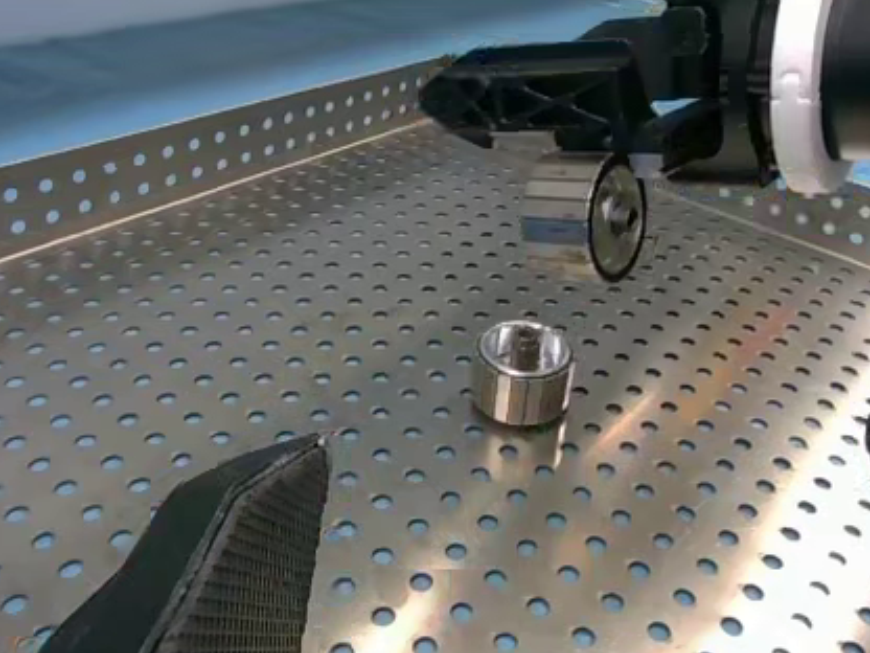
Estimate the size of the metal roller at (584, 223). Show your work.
Actual size ≈ 3.5 cm
Edges: (584, 153), (584, 277)
Size in the image = 277 - 153 = 124 px
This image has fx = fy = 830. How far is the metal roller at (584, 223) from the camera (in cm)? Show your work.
Distance from the camera = focal length * actual size / size in the image = 830 * 3.5 / 124 = 23.4 cm
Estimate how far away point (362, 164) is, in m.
0.483
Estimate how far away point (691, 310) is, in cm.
38.3
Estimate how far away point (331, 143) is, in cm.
49.4
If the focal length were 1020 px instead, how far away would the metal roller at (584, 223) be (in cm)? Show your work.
Distance from the camera = focal length * actual size / size in the image = 1020 * 3.5 / 124 = 28.8 cm
